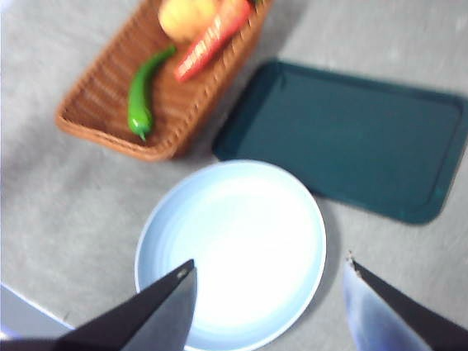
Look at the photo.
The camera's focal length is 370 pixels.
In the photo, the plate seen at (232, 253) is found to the left of the gripper.
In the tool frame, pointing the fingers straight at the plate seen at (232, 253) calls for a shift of 4 cm left and 12 cm down.
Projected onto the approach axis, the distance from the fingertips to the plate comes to 24 cm.
